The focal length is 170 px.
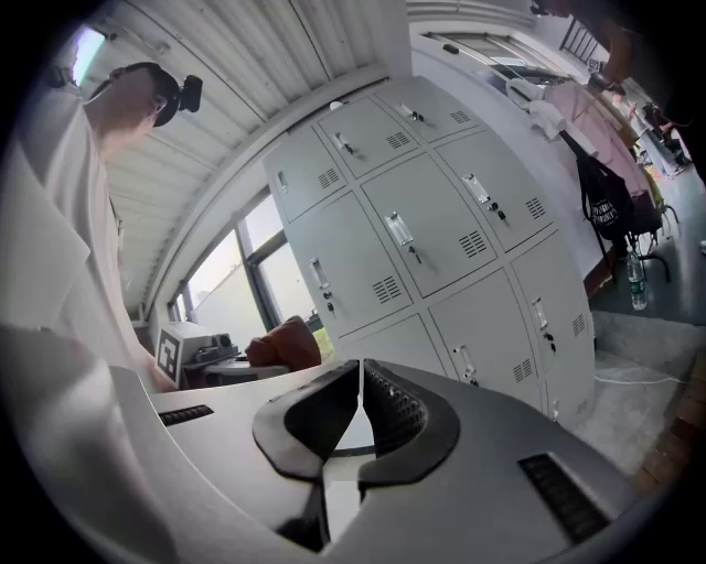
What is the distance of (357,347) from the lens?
493 millimetres

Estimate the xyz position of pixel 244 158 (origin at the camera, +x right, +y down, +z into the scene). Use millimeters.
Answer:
(-1118, -1224, 1252)

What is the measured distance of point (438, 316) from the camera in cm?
43.9

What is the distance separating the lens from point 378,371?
0.290 ft

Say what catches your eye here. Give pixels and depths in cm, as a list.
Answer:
- cloth (285,343): 15.0 cm
- locker doors (441,241): 44.4 cm

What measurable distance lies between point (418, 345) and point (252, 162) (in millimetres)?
2030

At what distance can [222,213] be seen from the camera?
1590 millimetres

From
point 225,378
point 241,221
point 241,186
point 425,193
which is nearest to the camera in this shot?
point 225,378

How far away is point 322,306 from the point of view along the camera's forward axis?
526 millimetres

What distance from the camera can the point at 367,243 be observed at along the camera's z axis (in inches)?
19.63

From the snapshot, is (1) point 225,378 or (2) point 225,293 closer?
(1) point 225,378

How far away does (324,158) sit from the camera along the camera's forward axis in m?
0.554

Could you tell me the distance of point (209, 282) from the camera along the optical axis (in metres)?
1.761

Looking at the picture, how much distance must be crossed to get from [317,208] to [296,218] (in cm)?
8.9

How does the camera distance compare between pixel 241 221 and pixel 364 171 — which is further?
pixel 241 221

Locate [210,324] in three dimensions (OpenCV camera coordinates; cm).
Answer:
(-192.8, 58.1, 174.4)

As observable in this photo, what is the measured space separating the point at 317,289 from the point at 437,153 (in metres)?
0.615

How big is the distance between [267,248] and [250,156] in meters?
0.979
